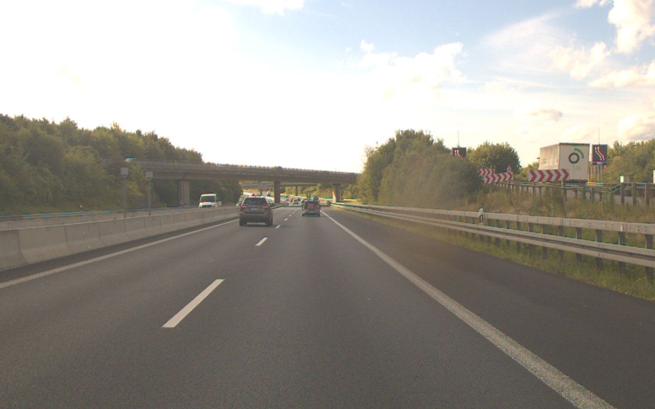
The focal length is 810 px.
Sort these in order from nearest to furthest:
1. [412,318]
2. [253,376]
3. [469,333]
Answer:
[253,376]
[469,333]
[412,318]

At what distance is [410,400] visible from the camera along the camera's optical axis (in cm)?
625

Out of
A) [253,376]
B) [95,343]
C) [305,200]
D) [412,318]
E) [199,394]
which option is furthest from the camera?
[305,200]

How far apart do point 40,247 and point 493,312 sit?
12.3 m

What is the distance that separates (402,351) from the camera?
8.26 m

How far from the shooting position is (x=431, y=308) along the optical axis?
11689mm

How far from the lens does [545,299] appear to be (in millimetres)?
12850

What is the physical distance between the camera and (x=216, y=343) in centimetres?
868

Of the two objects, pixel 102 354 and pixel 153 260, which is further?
pixel 153 260

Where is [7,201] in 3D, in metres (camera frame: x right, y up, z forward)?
(-28.88, 0.29, 72.94)

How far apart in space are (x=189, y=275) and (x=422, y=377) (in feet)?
33.5

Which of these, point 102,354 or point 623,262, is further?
point 623,262

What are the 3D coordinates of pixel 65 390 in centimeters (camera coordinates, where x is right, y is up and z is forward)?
(-209, -141, 645)

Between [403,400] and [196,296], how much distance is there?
711 centimetres

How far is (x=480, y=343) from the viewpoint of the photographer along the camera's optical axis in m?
8.90

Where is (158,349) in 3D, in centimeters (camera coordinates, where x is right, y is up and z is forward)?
(-173, -142, 828)

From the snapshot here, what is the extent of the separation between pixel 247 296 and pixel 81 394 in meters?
6.54

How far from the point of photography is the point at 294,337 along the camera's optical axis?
30.4ft

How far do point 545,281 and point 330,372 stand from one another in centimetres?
960

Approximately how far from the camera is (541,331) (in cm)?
969

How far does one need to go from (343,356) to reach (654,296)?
24.4 feet

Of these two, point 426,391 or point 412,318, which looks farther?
point 412,318

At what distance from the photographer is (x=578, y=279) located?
16.3 meters
